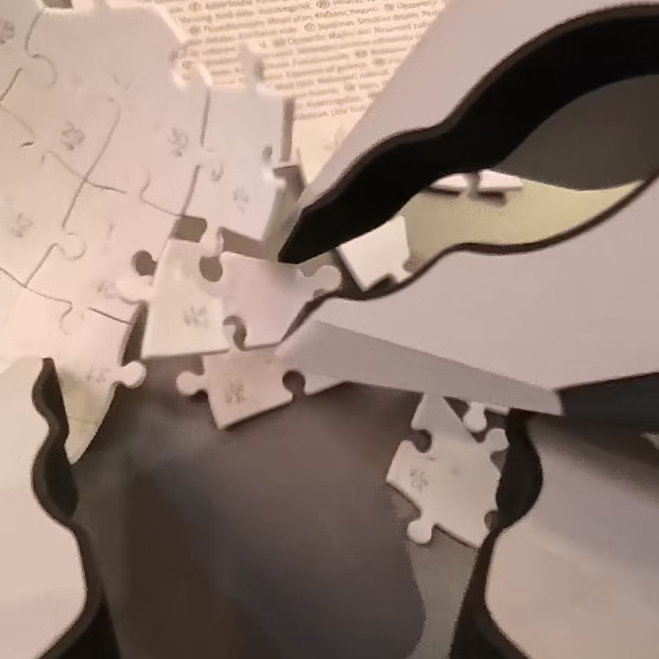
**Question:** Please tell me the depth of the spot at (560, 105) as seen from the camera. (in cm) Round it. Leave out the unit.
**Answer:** 10

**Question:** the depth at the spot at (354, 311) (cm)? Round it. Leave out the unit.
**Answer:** 10

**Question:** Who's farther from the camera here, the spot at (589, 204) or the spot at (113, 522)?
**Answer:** spot at (589, 204)

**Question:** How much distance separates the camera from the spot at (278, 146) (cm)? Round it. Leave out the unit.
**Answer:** 12

